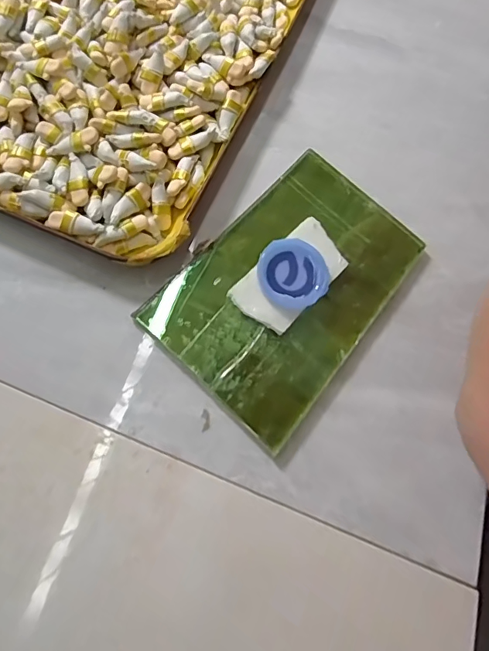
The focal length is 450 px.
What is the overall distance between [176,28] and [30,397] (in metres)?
0.17

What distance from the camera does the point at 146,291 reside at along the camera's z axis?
0.582 feet

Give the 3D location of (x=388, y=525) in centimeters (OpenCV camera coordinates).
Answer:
(4.6, 6.0, 17.3)

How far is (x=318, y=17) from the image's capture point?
0.21 meters

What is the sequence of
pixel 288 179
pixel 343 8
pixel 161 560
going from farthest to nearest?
pixel 343 8, pixel 288 179, pixel 161 560

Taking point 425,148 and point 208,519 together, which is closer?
point 208,519

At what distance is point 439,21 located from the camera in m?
0.22

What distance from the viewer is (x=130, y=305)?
0.577ft

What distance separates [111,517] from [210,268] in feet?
0.29

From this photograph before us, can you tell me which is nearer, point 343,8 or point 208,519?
point 208,519

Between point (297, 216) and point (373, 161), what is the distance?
50 millimetres

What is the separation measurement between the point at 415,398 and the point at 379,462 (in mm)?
26

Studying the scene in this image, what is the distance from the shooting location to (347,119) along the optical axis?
0.20 meters

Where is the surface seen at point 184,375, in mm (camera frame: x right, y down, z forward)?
(-23, 16, 174)

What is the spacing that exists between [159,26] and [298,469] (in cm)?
19.2

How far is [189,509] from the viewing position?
0.17 metres

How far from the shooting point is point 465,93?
211mm

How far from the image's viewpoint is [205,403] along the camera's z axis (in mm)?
174

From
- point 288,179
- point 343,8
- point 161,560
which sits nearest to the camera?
point 161,560

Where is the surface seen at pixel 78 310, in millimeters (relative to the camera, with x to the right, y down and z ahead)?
(-65, -7, 174)

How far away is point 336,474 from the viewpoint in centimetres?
17.4

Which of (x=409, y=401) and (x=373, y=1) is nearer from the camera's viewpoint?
(x=409, y=401)

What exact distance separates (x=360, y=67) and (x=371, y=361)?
0.476 feet
